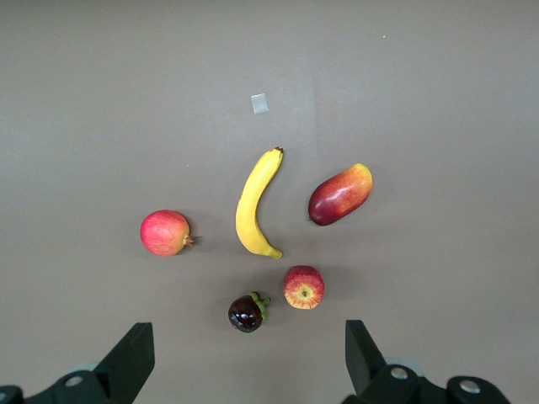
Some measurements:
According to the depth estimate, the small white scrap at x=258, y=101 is 0.543 m from the camera.
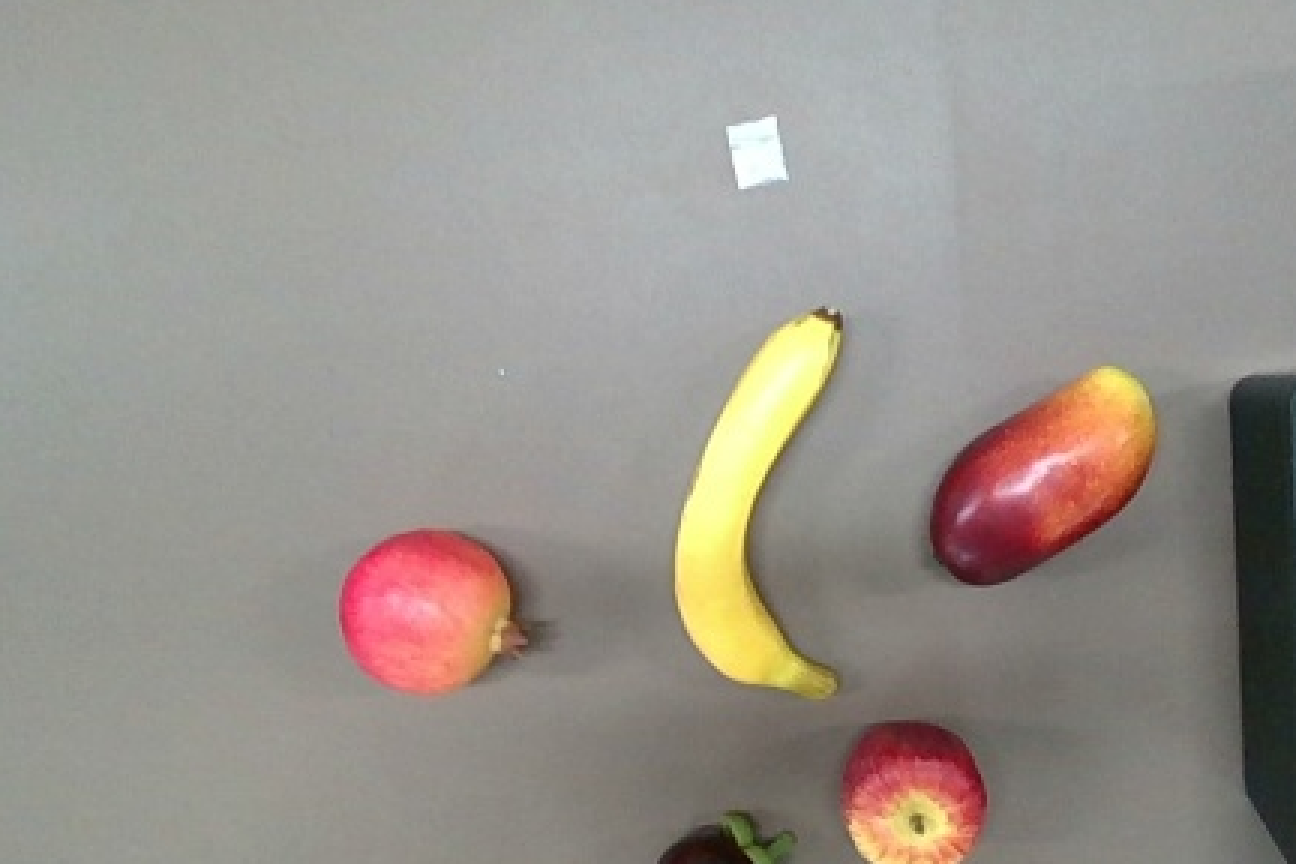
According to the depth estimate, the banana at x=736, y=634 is 0.554 m from the camera.
